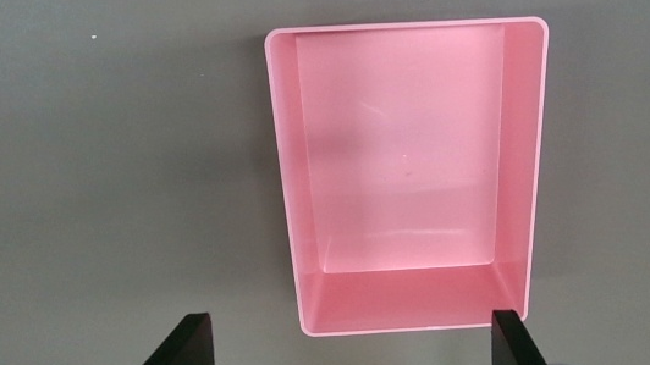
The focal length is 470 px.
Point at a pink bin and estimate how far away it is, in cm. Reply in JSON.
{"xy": [409, 121], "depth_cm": 52.4}
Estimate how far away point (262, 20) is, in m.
0.482
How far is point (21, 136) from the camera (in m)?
0.517
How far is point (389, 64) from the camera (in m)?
0.501
